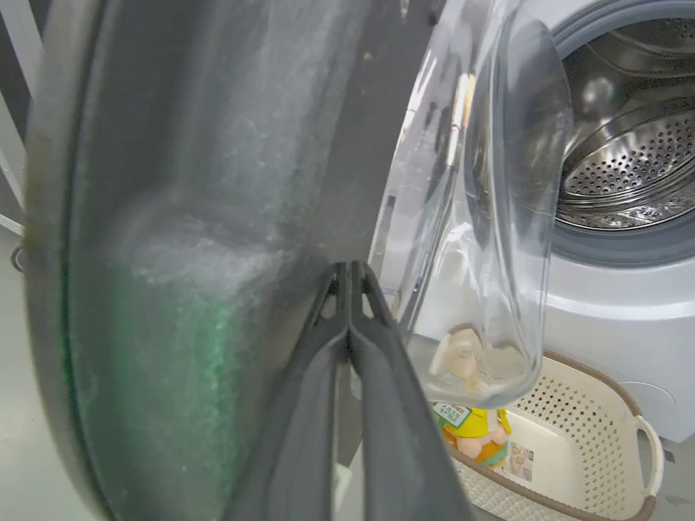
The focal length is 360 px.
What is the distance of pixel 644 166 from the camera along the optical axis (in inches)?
26.47

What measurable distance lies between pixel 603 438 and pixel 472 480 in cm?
26.3

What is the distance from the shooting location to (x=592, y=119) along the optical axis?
695 millimetres

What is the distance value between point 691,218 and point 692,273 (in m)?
0.074

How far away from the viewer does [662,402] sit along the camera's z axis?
0.543m

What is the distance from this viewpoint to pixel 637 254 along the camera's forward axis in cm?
45.9

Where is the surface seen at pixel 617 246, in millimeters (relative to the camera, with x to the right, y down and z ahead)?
(378, -19, 474)

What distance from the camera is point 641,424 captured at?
1.547ft

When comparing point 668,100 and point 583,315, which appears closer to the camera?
point 583,315

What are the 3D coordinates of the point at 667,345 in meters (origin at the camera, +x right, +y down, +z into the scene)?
(0.467, 0.125, 0.488)

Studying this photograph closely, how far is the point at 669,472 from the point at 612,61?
749mm

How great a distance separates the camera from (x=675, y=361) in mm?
495

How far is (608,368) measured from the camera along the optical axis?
553 mm

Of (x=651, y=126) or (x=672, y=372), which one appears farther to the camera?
(x=651, y=126)

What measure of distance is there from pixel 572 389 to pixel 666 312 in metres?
0.190

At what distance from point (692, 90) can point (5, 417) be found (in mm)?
1335

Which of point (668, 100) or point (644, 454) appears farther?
point (668, 100)

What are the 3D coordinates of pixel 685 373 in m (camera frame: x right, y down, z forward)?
(0.509, 0.170, 0.497)

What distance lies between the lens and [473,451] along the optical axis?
1.652ft

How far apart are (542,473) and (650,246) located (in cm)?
39.4

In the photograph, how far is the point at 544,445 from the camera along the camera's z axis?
596 millimetres
